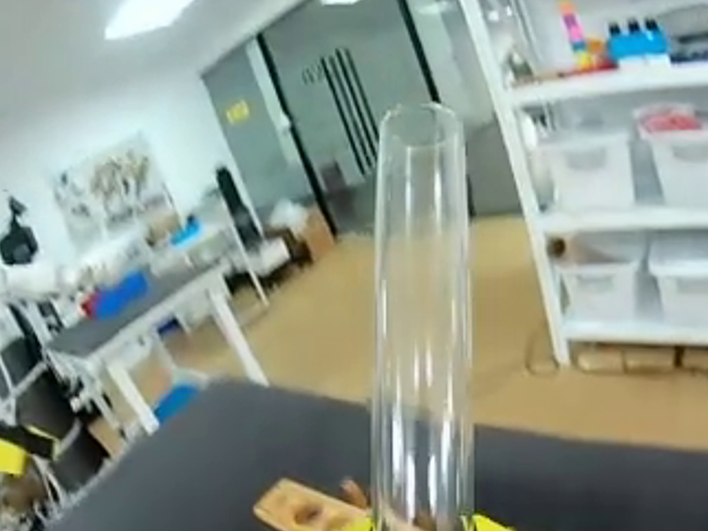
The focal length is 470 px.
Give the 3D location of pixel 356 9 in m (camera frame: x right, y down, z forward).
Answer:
(-0.068, -2.000, 3.247)

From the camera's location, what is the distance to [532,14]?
1.516 meters

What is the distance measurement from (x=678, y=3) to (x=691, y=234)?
858 mm

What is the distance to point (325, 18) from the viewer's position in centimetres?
343.6

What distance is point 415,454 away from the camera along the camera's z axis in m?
0.089

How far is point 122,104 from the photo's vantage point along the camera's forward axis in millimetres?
4285

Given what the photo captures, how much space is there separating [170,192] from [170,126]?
74.4cm

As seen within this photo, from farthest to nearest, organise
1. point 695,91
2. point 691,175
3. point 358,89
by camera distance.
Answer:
point 358,89, point 695,91, point 691,175

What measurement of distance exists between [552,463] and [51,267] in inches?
64.38

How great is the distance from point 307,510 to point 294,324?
269.8cm

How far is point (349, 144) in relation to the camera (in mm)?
3868

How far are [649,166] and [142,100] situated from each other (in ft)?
15.576

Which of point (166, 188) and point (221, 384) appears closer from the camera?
point (221, 384)

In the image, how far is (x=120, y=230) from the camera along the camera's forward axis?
13.926 feet

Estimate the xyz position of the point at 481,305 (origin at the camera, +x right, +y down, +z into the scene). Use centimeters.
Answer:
(63.0, 19.1, 224.7)

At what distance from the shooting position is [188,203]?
4744 millimetres

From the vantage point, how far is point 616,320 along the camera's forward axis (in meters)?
1.385

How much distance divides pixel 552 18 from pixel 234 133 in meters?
3.827

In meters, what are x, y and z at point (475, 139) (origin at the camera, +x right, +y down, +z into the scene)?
(0.839, -0.935, 3.235)

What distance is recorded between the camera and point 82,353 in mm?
1448

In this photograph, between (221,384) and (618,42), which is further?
(618,42)

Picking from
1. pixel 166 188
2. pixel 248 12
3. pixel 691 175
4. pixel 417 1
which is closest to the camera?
pixel 691 175

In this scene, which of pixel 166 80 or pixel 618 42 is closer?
pixel 618 42
